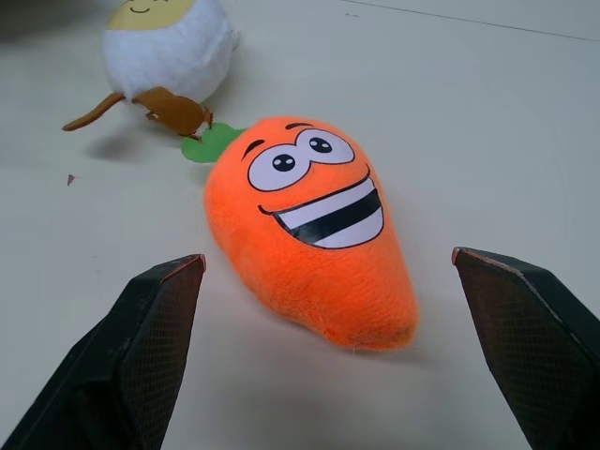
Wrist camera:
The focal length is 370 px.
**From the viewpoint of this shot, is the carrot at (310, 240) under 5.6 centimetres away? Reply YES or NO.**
NO

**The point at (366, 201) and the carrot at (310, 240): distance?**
Approx. 2.5 centimetres

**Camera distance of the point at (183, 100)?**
Approx. 17.3 centimetres

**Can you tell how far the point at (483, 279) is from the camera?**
Approx. 8.9 centimetres

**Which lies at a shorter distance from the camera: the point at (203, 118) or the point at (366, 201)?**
The point at (366, 201)

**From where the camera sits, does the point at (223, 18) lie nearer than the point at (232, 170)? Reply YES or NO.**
NO

